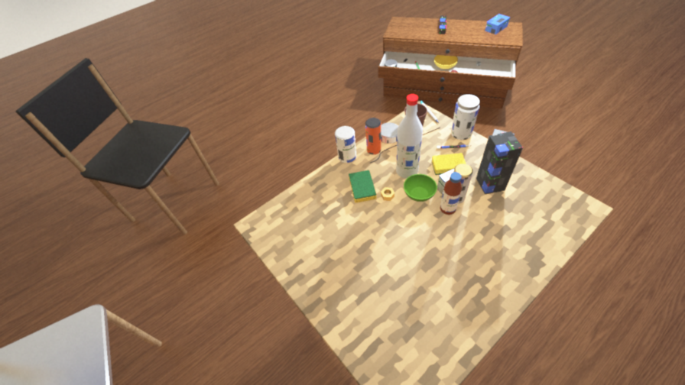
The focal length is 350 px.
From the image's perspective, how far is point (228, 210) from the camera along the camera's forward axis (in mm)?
2133

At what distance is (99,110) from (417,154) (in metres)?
1.692

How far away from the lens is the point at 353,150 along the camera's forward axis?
122.0 centimetres

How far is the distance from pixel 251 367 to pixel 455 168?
1.246 meters

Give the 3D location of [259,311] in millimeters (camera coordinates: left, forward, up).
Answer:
(406, 1718, -582)

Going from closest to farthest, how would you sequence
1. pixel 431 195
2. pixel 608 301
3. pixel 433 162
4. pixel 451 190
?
pixel 451 190 → pixel 431 195 → pixel 433 162 → pixel 608 301

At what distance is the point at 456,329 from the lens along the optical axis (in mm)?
869

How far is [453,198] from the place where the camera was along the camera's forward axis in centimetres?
101.5

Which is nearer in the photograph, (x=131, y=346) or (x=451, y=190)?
(x=451, y=190)

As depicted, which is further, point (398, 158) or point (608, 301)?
point (608, 301)

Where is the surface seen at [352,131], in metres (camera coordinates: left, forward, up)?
(-0.032, 1.181, 0.207)

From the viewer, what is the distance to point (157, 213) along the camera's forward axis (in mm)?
2170

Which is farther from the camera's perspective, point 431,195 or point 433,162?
point 433,162

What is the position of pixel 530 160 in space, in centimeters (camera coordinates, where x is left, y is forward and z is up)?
(-115.9, 215.7, 20.0)

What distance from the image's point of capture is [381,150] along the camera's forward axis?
1275 mm

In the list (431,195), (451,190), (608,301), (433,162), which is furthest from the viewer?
(608,301)

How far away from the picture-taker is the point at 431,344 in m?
0.852

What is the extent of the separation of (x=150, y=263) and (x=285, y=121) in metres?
1.305

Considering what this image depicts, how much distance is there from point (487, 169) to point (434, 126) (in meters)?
0.339

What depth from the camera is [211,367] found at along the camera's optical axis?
157.5 cm

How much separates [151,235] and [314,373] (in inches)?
49.68

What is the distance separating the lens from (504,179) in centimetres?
106.9

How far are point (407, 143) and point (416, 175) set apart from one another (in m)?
0.126
